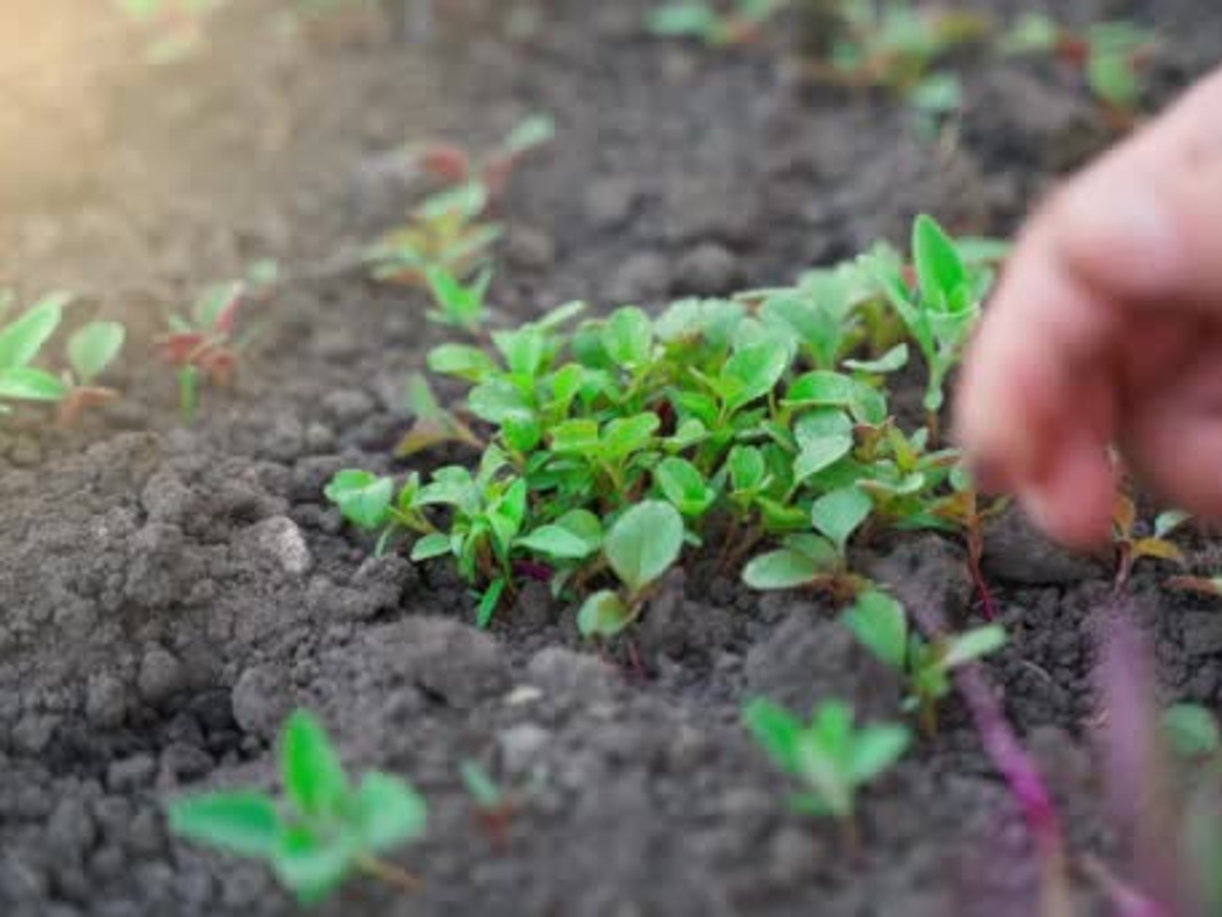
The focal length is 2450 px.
Along the camera's viewing axis, the green leaf at (229, 821) is 32 centimeters out.
